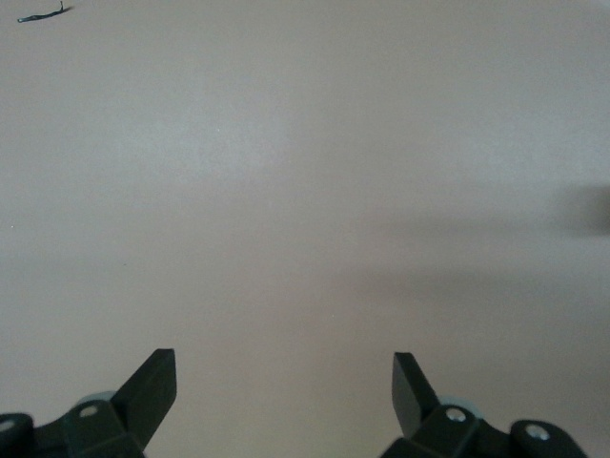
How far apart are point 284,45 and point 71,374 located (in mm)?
662

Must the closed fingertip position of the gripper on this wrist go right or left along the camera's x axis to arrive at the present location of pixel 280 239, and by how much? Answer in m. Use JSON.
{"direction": "left", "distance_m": 0.034}

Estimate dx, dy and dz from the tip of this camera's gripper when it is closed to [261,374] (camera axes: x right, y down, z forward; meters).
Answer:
(-0.069, 0.181, 0.470)

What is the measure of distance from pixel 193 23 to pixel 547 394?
2.730 feet

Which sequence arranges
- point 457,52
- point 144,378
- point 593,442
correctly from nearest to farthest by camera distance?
point 144,378
point 457,52
point 593,442

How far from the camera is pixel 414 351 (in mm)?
619

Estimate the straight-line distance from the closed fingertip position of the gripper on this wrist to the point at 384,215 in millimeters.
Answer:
452

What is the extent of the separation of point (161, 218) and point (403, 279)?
40.6cm

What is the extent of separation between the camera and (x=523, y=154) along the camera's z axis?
567 mm

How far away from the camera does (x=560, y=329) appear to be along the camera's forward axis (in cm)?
60.5

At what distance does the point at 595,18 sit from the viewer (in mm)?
536

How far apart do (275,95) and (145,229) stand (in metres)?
0.301

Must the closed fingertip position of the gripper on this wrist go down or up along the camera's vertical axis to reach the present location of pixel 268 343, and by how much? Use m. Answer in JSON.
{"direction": "down", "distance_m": 0.125}

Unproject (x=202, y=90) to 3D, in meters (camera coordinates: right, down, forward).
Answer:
(-0.163, -0.221, 0.569)

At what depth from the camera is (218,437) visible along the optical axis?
65.5 centimetres

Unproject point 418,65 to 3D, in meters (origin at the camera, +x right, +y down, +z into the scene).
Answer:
(0.167, -0.253, 0.553)

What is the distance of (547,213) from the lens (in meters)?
0.578

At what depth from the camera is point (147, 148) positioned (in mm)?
585

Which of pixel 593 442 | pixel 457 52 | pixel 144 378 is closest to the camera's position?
pixel 144 378

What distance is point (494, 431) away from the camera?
0.351 feet

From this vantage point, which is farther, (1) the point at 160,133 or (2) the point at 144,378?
(1) the point at 160,133

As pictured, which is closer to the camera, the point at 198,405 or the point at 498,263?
the point at 498,263

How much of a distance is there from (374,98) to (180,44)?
0.307m

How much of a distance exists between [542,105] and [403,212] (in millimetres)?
262

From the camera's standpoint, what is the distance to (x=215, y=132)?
57.7 cm

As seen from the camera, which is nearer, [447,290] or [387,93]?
[387,93]

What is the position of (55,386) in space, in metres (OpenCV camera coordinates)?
(-0.449, 0.273, 0.651)
